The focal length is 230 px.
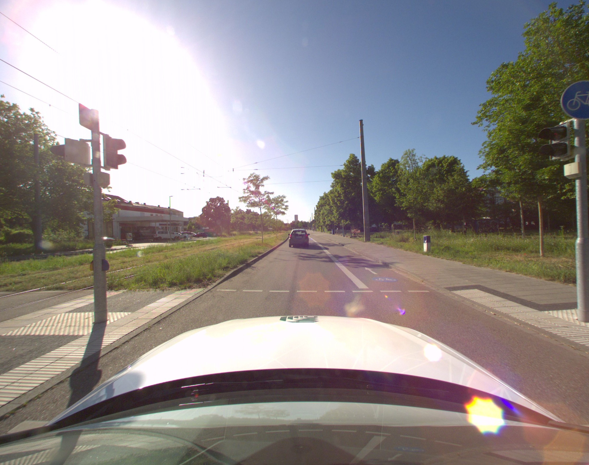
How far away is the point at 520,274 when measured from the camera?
21.3 feet

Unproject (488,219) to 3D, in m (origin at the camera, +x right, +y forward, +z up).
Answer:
(23.08, 27.47, 1.51)

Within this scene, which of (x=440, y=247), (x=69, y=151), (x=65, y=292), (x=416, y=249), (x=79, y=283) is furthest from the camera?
(x=416, y=249)

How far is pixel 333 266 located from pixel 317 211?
6193 centimetres

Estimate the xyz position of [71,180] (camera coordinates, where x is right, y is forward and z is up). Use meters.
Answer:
(-26.46, 27.42, 6.04)

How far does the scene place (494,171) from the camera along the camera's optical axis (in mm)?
9271

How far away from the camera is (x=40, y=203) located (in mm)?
21715

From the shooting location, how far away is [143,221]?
169 ft

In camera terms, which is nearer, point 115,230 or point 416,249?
point 416,249

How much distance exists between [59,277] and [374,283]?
10813 mm

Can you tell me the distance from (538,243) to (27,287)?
18589 mm

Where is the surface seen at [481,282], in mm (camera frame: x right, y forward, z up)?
(4851, 5996, -1284)

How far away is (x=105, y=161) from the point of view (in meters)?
3.98

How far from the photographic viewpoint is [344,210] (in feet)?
101

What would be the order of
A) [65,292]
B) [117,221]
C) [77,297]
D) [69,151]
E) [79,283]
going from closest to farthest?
[69,151], [77,297], [65,292], [79,283], [117,221]

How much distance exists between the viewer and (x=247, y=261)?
1048 centimetres

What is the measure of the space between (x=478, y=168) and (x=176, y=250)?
67.5 ft

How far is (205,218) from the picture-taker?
7132 cm

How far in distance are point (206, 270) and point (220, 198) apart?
236 feet

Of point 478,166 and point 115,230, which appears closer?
point 478,166

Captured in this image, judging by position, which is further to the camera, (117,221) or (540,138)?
(117,221)

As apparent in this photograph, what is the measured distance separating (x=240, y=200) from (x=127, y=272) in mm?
10355

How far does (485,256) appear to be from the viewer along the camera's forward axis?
962cm
